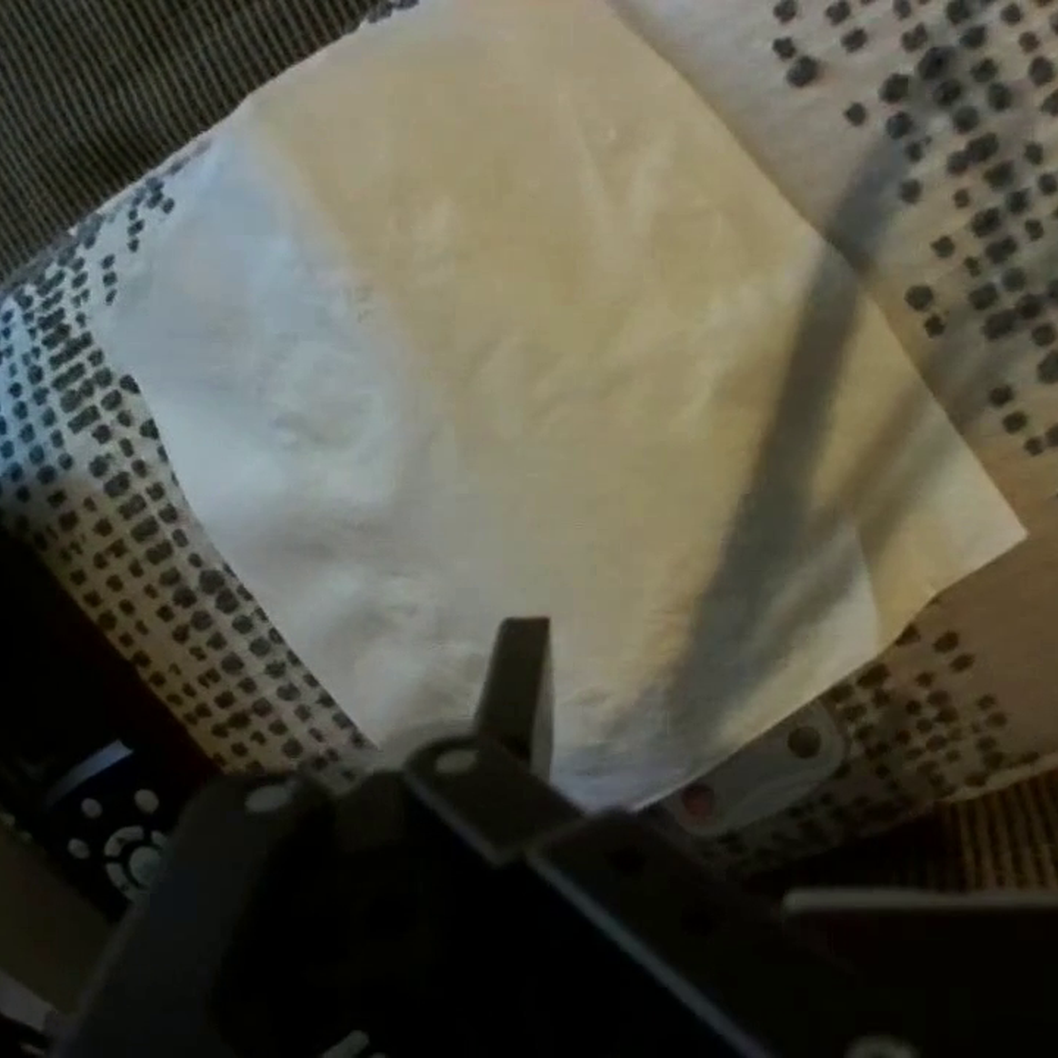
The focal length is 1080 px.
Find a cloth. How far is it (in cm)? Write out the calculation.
Location: (512, 299)
Endpoints: (290, 73), (766, 730)
Size in pixels = √((766 - 290)² + (730 - 73)²) = 811 px
Physical size ≈ 18.5 cm
Distance from the camera = focal length · physical size / size in pixels = 1080 · 18.5 / 811 = 24.6 cm
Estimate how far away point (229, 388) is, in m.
0.257
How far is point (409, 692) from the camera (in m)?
0.261
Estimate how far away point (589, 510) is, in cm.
23.7
